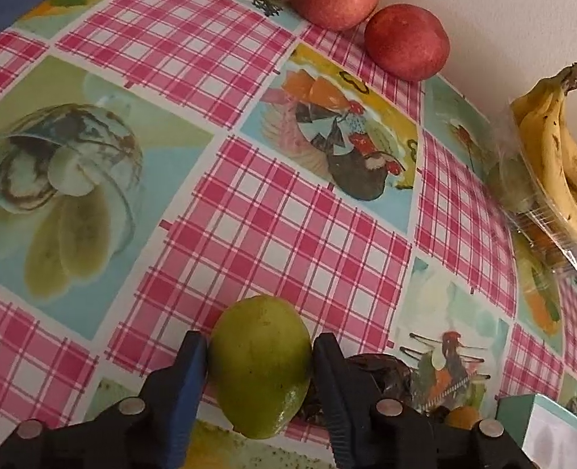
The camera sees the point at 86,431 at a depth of 6.4 cm.
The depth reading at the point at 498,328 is 22.0 cm.
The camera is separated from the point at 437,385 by 18.1 cm.
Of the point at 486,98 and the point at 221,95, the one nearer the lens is the point at 221,95.
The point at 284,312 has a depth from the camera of 11.9 cm.
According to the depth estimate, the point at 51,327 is 10.8 cm from the camera.
